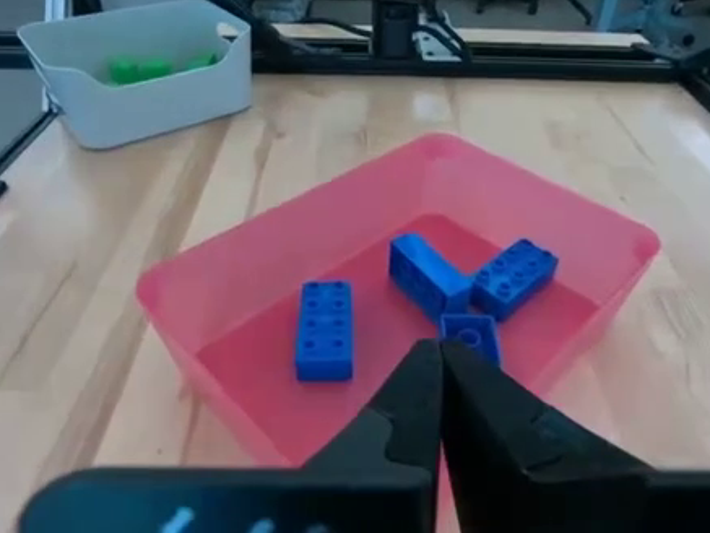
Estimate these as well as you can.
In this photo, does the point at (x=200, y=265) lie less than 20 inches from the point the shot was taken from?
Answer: yes
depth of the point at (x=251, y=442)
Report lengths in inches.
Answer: roughly 10.3 inches
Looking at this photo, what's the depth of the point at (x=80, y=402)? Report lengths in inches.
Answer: roughly 11.8 inches
